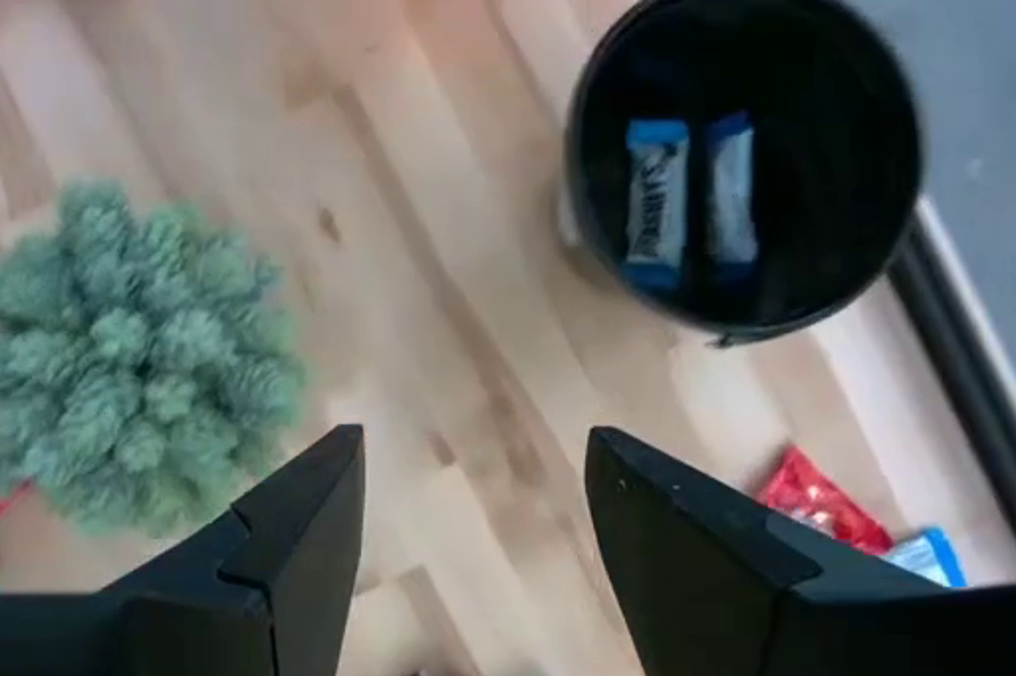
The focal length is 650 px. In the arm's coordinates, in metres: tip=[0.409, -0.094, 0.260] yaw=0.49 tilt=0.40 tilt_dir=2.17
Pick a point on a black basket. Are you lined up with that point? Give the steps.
Black basket: pixel (842, 169)
Spot straight below the gripper: (471, 400)
Error right in the image ≈ 0.172 m
Error up in the image ≈ 0.111 m
Image right, in the arm's axes = (cos(yaw), sin(yaw)) = (cos(0.49), sin(0.49)) = (0.882, 0.471)
Image up, in the arm's axes = (-sin(yaw), cos(yaw)) = (-0.471, 0.882)
Move = error right · image right + error up · image up = 0.172 · (0.882, 0.471) + 0.111 · (-0.471, 0.882) = (0.099, 0.179) m
New position = tip + move = (0.409, -0.094) + (0.099, 0.179) = (0.508, 0.085) m
Distance to move = √(0.099² + 0.179²) = 0.205 m
Lined up (within 0.02 m)? 0.205 ≥ 0.02, so no
